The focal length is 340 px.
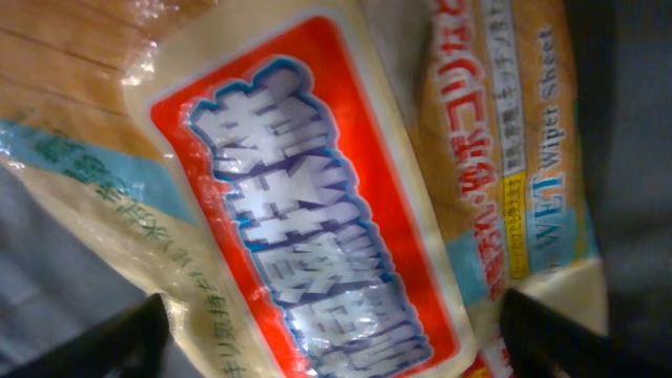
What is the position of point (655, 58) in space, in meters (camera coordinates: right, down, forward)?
(0.076, -0.031, 0.081)

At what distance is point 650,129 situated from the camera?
0.088m

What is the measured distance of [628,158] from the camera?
91mm

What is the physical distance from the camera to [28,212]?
0.118m

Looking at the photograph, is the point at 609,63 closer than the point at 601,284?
Yes

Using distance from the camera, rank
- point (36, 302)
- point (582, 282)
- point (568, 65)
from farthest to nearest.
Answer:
point (36, 302)
point (582, 282)
point (568, 65)

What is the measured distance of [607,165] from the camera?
0.092m

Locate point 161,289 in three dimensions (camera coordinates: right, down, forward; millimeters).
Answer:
(-52, 29, 99)

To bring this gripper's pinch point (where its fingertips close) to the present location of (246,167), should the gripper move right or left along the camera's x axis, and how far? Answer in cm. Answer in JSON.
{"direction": "left", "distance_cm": 2.1}

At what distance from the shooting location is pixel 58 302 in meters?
0.135

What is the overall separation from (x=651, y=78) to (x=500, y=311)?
2.76 inches

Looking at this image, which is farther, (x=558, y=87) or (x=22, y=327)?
(x=22, y=327)

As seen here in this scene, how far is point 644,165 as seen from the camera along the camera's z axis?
9.1 centimetres

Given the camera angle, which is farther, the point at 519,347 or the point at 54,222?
the point at 54,222

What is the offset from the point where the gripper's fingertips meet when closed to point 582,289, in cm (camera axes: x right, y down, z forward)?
(7.5, -0.4, 0.7)

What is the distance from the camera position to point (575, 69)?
0.082 meters

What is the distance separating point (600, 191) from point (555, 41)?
0.149 ft

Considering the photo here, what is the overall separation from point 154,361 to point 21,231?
0.262 ft

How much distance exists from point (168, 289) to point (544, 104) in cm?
11.2

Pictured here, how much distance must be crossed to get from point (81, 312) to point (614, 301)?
0.637ft

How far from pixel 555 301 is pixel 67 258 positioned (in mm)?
169

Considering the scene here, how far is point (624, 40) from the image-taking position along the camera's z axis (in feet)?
0.262

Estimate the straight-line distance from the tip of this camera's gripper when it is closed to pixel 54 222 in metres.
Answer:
0.104

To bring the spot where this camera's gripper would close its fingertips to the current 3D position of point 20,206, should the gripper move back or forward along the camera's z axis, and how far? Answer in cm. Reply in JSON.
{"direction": "forward", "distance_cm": 2.2}

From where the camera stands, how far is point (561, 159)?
87 mm

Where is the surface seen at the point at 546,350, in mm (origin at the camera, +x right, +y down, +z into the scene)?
(47, 36, 76)

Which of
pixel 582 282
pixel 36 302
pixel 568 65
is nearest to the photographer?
pixel 568 65
